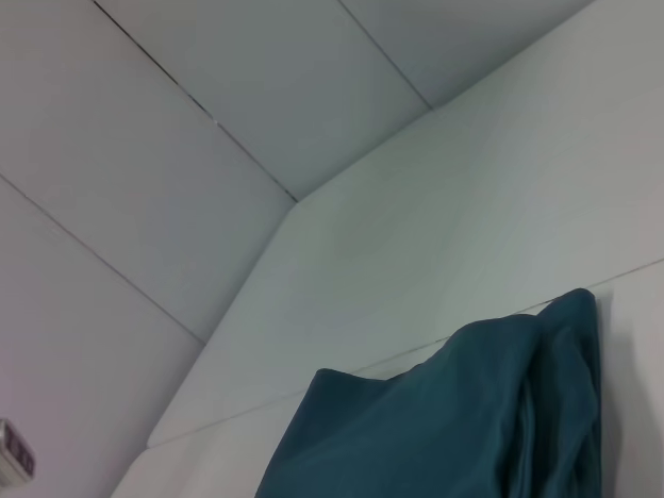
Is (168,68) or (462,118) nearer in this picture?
(462,118)

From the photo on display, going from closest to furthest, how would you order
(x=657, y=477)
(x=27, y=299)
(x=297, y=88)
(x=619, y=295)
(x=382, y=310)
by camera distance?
(x=657, y=477) → (x=619, y=295) → (x=382, y=310) → (x=27, y=299) → (x=297, y=88)

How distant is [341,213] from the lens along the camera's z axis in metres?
1.077

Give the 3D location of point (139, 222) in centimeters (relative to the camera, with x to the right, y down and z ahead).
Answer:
(-32.7, -4.4, 110.5)

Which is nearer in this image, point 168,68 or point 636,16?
point 636,16

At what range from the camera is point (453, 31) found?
0.973 meters

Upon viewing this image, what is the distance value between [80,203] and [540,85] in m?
0.714

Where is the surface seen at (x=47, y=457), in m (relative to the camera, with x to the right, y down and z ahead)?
(-0.393, 0.288, 0.903)

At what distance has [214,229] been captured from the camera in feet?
3.956

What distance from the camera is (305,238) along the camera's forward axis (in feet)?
3.693

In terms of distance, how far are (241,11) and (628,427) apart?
911 millimetres

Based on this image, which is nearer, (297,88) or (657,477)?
(657,477)

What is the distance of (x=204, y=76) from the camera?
117.3 centimetres

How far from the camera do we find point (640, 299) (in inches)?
16.41

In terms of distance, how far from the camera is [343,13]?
3.308ft

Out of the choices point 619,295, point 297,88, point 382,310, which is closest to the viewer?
point 619,295

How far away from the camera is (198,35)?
3.667 feet

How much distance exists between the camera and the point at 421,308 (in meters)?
0.629

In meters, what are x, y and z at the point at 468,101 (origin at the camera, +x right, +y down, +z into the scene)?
(0.208, -0.224, 0.981)

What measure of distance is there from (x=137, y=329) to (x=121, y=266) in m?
0.106

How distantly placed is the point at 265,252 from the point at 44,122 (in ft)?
1.469

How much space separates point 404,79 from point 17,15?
0.626 metres

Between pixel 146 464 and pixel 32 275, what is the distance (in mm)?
322
